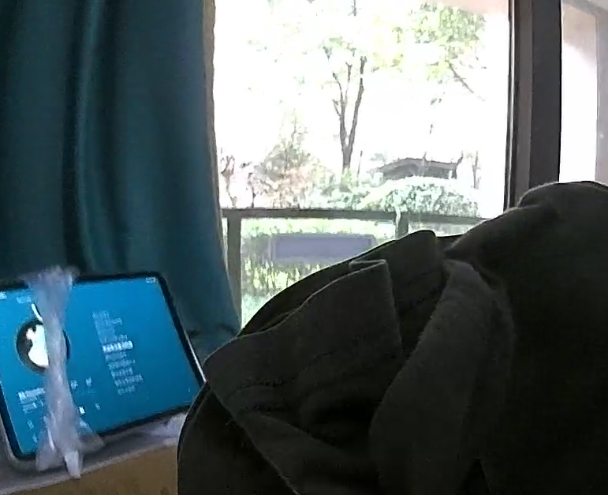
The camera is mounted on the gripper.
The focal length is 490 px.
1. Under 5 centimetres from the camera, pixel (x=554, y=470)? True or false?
false
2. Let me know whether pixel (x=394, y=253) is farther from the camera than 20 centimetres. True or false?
false
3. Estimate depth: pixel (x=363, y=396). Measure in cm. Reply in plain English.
That's 10.0 centimetres.
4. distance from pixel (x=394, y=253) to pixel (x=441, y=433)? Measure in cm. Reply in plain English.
That's roughly 4.9 centimetres.
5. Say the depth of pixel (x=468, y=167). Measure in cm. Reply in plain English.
The depth is 74.7 centimetres.
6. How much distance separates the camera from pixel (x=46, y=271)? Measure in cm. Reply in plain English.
Estimated at 42.0 centimetres.
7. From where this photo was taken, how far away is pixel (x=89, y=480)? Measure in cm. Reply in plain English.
Roughly 36.1 centimetres.
